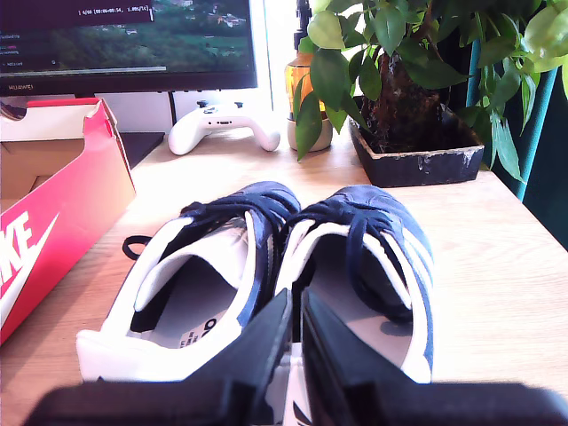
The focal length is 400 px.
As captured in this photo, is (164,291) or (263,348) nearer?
(263,348)

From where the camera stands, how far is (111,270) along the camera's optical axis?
35.9cm

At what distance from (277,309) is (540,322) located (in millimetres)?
248

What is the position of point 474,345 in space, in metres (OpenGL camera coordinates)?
(0.121, -0.087, -0.266)

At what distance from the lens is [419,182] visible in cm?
45.2

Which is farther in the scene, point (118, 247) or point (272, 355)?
point (118, 247)

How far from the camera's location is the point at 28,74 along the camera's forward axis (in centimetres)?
45.9

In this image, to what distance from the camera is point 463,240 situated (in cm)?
36.4

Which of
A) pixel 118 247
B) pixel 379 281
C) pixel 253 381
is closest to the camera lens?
pixel 253 381

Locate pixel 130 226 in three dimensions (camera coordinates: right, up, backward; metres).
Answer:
(-0.164, -0.014, -0.418)

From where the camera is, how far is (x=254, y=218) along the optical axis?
241 millimetres

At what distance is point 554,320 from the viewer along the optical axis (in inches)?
11.01

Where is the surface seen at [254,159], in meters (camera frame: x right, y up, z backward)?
(-0.047, 0.073, -0.546)

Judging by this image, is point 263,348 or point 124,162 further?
point 124,162

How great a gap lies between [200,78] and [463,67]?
13.43 inches

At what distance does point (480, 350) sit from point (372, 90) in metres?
0.284

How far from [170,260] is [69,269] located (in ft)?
0.556

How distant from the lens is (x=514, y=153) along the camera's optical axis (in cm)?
49.8

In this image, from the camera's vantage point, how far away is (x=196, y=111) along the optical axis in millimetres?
592

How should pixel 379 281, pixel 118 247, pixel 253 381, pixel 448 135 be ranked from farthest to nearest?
pixel 448 135 > pixel 118 247 > pixel 379 281 > pixel 253 381

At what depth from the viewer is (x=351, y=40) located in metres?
0.417

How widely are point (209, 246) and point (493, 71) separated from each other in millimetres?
370

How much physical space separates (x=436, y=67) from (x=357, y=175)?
0.471 feet
